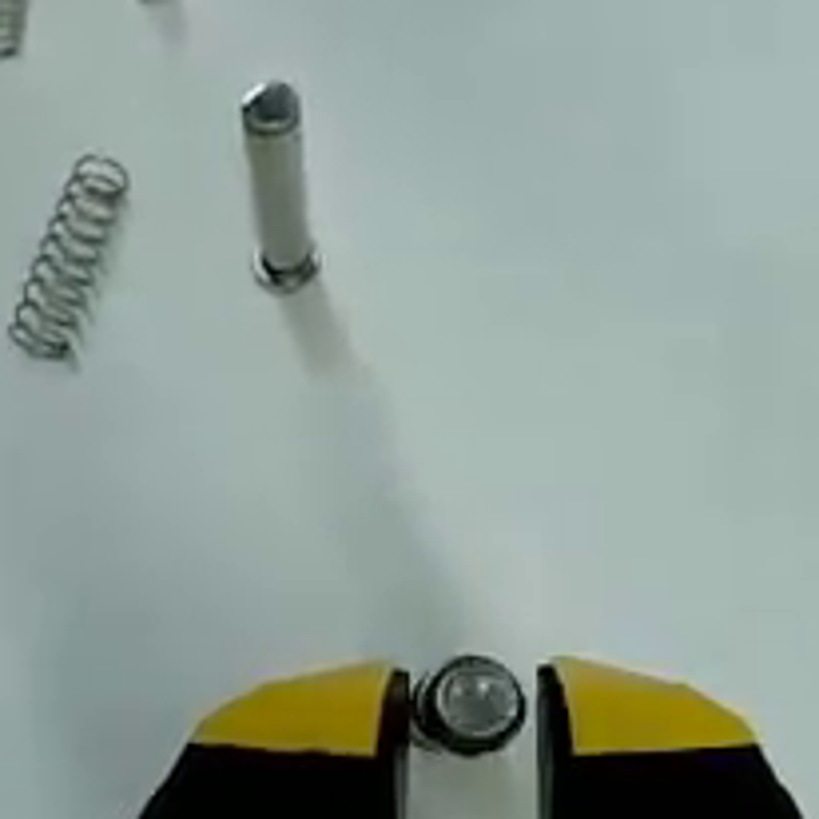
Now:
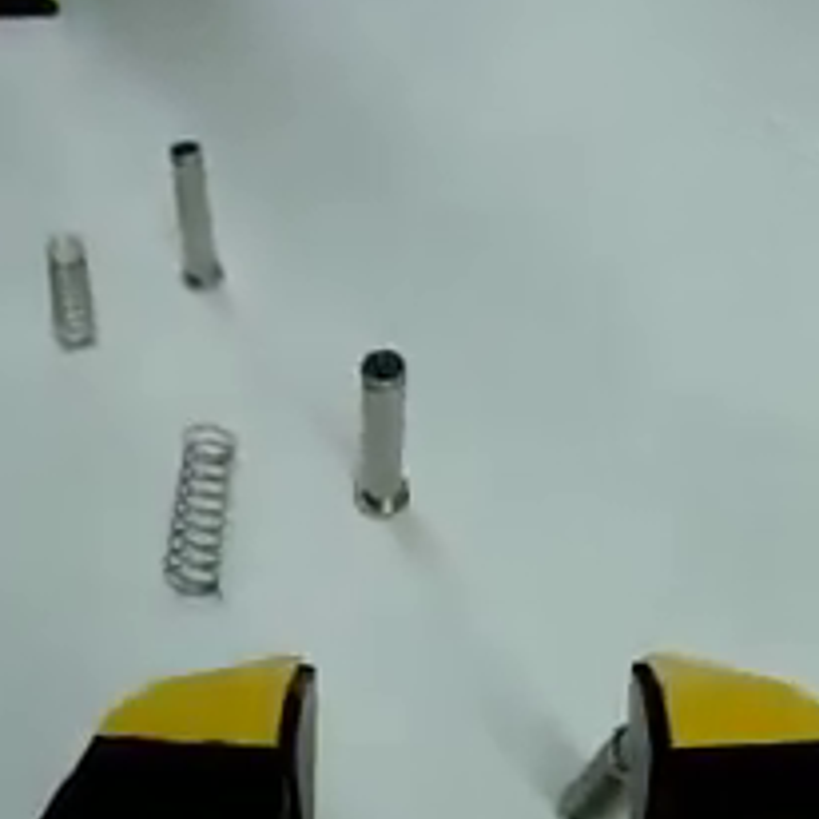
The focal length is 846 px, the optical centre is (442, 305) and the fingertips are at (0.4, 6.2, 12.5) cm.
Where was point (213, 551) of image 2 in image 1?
[75, 307]
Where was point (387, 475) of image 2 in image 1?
[291, 240]
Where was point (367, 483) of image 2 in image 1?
[268, 248]
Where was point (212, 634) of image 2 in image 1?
[60, 408]
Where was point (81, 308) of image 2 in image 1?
[11, 14]
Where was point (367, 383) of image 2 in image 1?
[251, 124]
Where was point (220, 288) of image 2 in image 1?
[173, 0]
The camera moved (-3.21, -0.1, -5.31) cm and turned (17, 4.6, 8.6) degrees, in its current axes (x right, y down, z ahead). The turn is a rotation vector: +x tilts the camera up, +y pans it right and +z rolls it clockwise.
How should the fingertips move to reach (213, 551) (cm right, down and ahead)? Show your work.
Same point in image 1: (75, 307)
Lens distortion: noticeable, but triangulation still works here
Without the rotation = (75, 307) rotated by (-17, -4.6, -8.6) degrees = (-8, 638)
Parallax in x = -8 - 213 = -221 px
Pixels from centre = -8 - 442 = -450 px
Depth = (focal length · move right - pixels from centre · move ahead) / parallax = (846 · (-3.21) - (-450) · (-5.31)) / (-221) = (-2715.66 - 2389.5) / (-221) = -5105.16 / (-221) = 23.1 cm
Right of the camera ≈ -6.6 cm
Down from the camera ≈ 7.1 cm
From the fingertips = (right, down, depth) - fingertips = (-6.6, 7.1, 23.1) - (0.4, 6.2, 12.5) = (-7.0, 0.9, 10.6) cm
Is that point where the fingertips would close? no
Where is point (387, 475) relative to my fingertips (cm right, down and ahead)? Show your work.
Same point in image 1: (291, 240)
Lens distortion: small
Without the rotation = (291, 240) rotated by (-17, -4.6, -8.6) degrees = (226, 525)
Parallax in x = 226 - 387 = -161 px
Pixels from centre = 226 - 442 = -216 px
Depth = (focal length · move right - pixels from centre · move ahead) / parallax = (846 · (-3.21) - (-216) · (-5.31)) / (-161) = (-2715.66 - 1146.96) / (-161) = -3862.62 / (-161) = 24.0 cm
Right of the camera = (x - centre x) · depth / focal length = (387 - 442) · 24.0 / 846 = -1.6 cm
Down from the camera = (y - centre y) · depth / focal length = (475 - 305) · 24.0 / 846 = 4.8 cm
From the fingertips = (right, down, depth) - fingertips = (-1.6, 4.8, 24.0) - (0.4, 6.2, 12.5) = (-2.0, -1.4, 11.5) cm
Is that point where the fingertips would close? no
